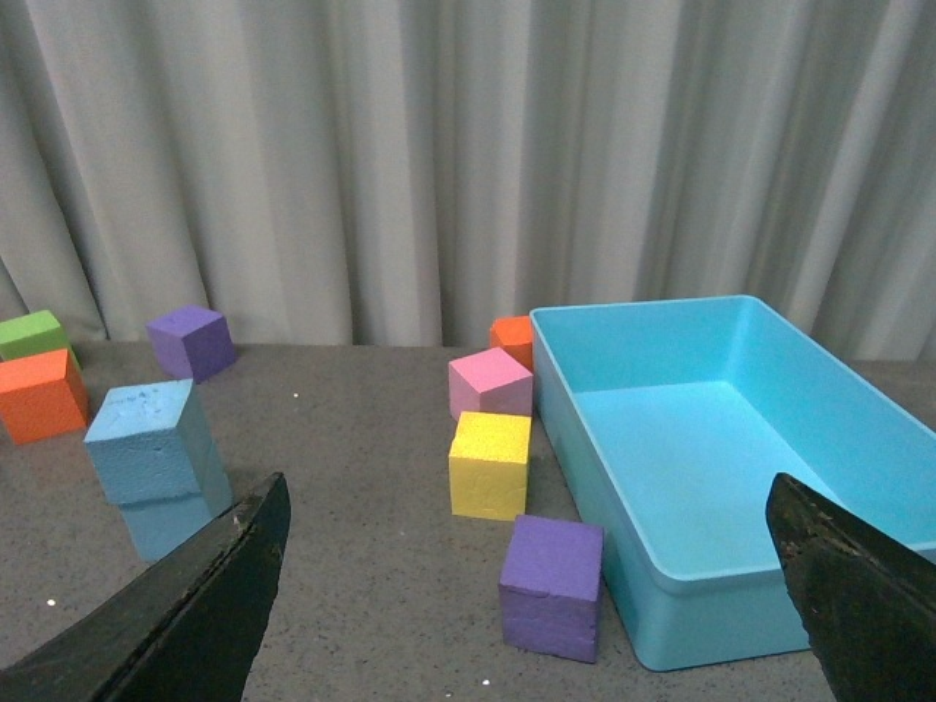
<question>Would pushing the pink cube at pixel (489, 380) to the left, as seen from the camera, move it toward the blue block at pixel (148, 439)?
Options: no | yes</question>
<answer>yes</answer>
<question>Which direction, left or right from the camera's perspective, does the blue block at pixel (148, 439) travel if someone pushes it directly toward the pink cube at pixel (489, 380)?
Options: right | left</question>
<answer>right</answer>
